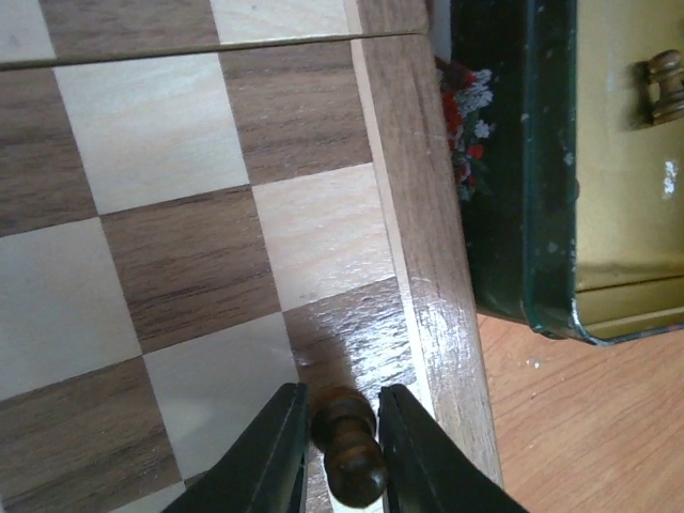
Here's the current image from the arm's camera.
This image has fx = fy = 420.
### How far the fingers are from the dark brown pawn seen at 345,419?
approx. 0.3 cm

